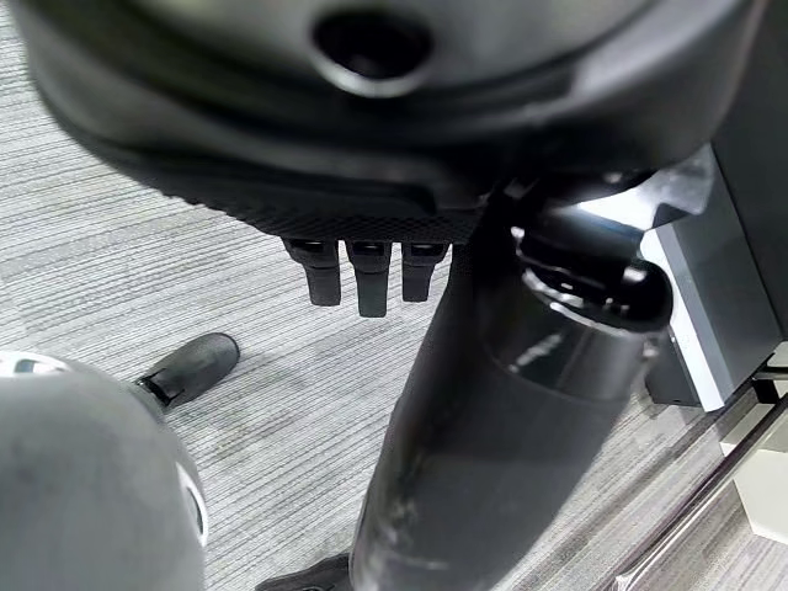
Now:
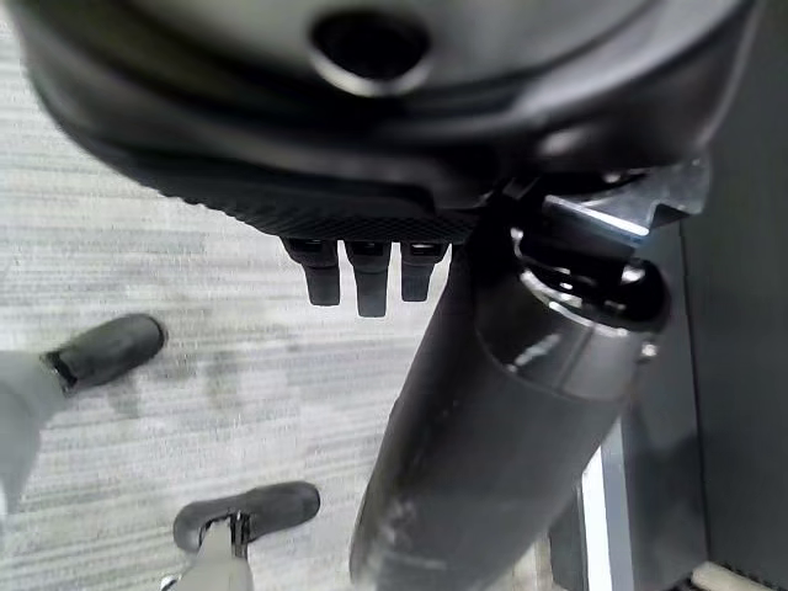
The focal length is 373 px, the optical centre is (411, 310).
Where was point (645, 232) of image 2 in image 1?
on the gripper
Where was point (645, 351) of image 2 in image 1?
on the gripper
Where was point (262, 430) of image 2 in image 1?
[381, 335]
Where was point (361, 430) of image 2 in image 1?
hidden
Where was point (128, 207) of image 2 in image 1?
hidden
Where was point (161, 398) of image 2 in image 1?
[294, 329]
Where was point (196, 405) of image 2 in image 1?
[323, 329]
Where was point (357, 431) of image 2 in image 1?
hidden
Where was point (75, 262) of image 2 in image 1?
[185, 237]
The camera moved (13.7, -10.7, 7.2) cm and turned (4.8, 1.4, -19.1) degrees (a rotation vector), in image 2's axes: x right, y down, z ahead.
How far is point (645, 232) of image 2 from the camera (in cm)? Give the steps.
Match in image 1: it moves with the camera, so can't triangulate
Depth ≈ 6.0 cm
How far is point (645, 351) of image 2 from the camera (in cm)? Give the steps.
Match in image 1: it moves with the camera, so can't triangulate
Depth ≈ 6.1 cm
